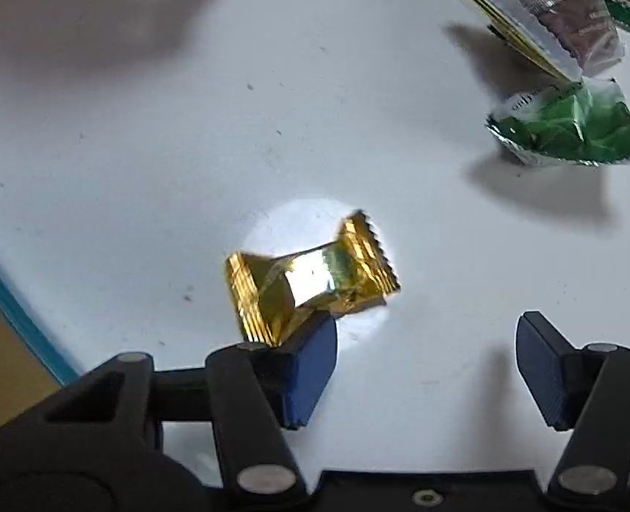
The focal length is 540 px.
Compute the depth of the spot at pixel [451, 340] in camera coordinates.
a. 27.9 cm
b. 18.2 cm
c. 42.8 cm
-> b. 18.2 cm
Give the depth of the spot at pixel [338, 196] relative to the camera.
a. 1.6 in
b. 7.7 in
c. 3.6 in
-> b. 7.7 in
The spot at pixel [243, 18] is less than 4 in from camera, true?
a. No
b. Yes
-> a. No
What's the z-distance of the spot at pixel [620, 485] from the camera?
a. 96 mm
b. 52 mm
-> b. 52 mm
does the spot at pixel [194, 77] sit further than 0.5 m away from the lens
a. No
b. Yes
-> a. No
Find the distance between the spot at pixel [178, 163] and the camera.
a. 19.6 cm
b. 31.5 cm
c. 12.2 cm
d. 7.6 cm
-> a. 19.6 cm
